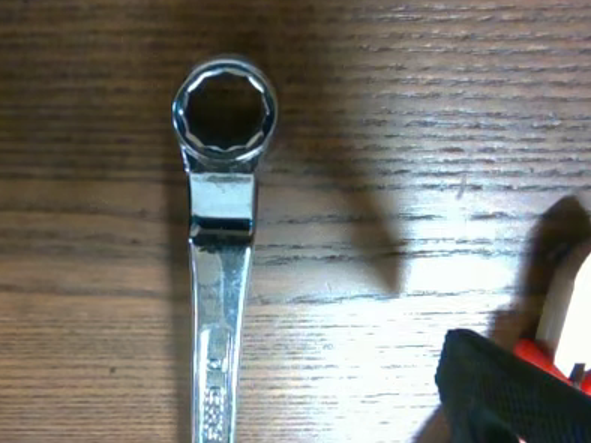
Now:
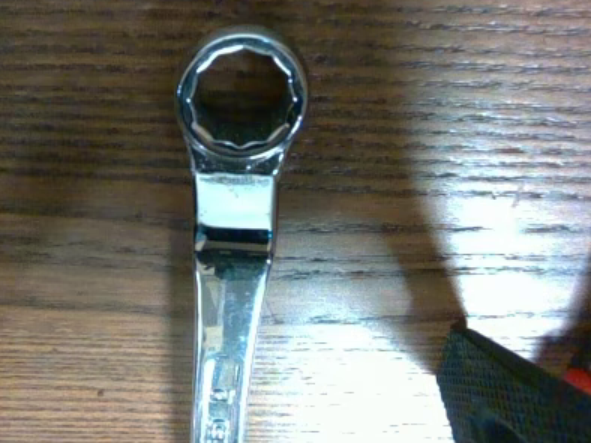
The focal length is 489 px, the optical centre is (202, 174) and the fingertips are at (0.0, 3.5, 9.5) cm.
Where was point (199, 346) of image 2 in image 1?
[195, 321]
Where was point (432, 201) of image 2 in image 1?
[390, 194]
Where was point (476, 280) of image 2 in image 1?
[432, 261]
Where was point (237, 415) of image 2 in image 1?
[231, 382]
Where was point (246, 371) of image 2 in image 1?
[237, 343]
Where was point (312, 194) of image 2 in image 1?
[288, 190]
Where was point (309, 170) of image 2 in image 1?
[284, 170]
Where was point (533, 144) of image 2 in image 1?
[470, 144]
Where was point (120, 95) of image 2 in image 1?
[126, 111]
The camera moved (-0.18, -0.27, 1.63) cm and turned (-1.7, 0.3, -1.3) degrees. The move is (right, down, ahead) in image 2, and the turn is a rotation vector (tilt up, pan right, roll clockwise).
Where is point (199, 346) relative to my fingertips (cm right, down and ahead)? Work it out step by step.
Same point in image 1: (195, 321)
Lens distortion: small
With the camera's turn undone = (195, 321) rotated by (1.7, -0.3, 1.3) degrees = (189, 305)
Disparity in y = 305 - 346 = -41 px
Pixels from centre = 305 - 174 = 131 px
Depth = (focal length * move down - pixels from centre * move ahead) / disparity = (489 * (-0.27) - 131 * 1.63) / (-41) = (-132.03 - 213.53) / (-41) = -345.56 / (-41) = 8.4 cm
Right of the camera = (x - centre x) * depth / focal length = (199 - 202) * 8.4 / 489 = -0.1 cm
Down from the camera = (y - centre y) * depth / focal length = (346 - 174) * 8.4 / 489 = 3.0 cm
Offset = (right, down, depth) - fingertips = (-0.1, 3.0, 8.4) - (0.0, 3.5, 9.5) = (-0.1, -0.5, -1.1) cm
Between the fingers? yes
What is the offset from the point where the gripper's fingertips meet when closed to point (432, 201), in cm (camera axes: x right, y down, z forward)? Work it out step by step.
Same point in image 1: (390, 194)
Lens distortion: small
With the camera's turn undone = (390, 194) rotated by (1.7, -0.3, 1.3) degrees = (387, 184)
Disparity in x = 387 - 432 = -45 px
Pixels from centre = 387 - 202 = 185 px
Depth = (focal length * move right - pixels from centre * move ahead) / disparity = (489 * (-0.18) - 185 * 1.63) / (-45) = (-88.02 - 301.55) / (-45) = -389.57 / (-45) = 8.7 cm
Right of the camera = (x - centre x) * depth / focal length = (432 - 202) * 8.7 / 489 = 4.1 cm
Down from the camera = (y - centre y) * depth / focal length = (201 - 174) * 8.7 / 489 = 0.5 cm
Offset = (right, down, depth) - fingertips = (4.1, 0.5, 8.7) - (0.0, 3.5, 9.5) = (4.1, -3.0, -0.8) cm
Between the fingers? no
